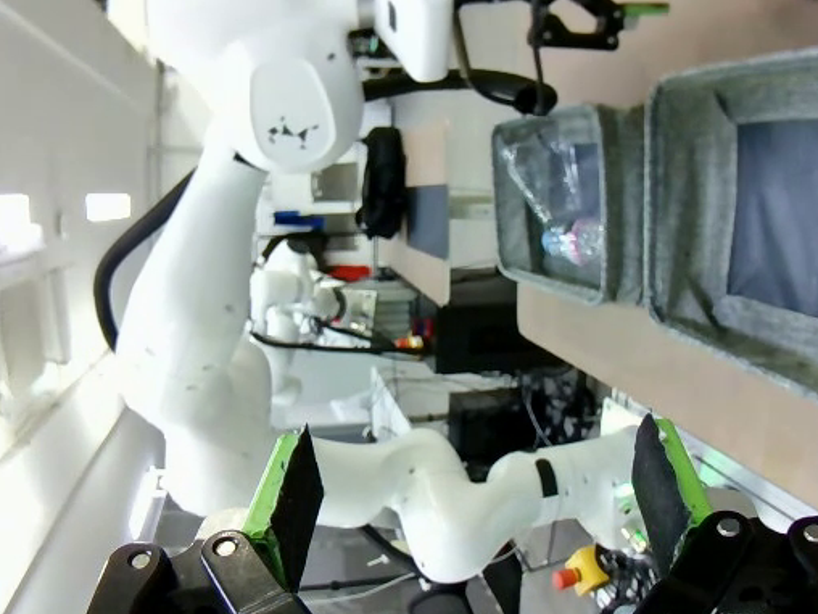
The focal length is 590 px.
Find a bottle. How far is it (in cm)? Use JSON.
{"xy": [578, 245], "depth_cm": 67.6}
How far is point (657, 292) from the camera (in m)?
0.507
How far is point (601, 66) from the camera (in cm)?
69.3
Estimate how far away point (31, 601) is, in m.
2.015
